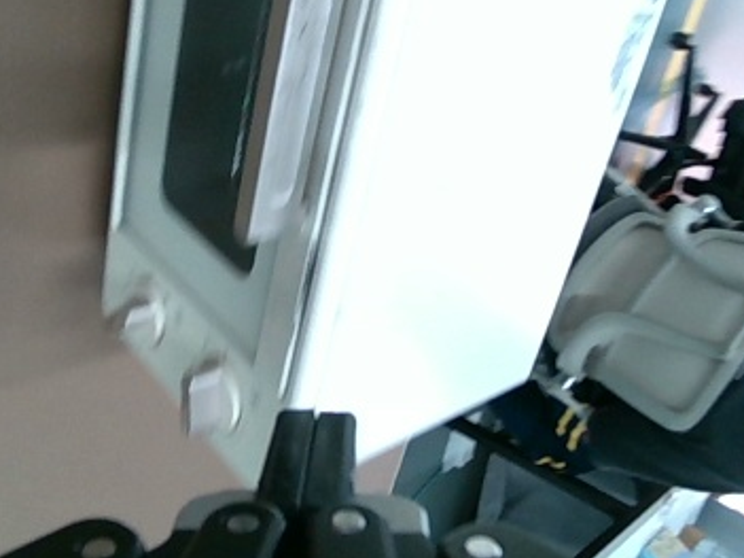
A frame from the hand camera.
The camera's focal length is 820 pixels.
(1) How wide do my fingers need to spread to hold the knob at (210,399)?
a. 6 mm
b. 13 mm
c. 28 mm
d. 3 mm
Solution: c.
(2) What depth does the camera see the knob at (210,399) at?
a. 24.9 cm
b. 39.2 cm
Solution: b.
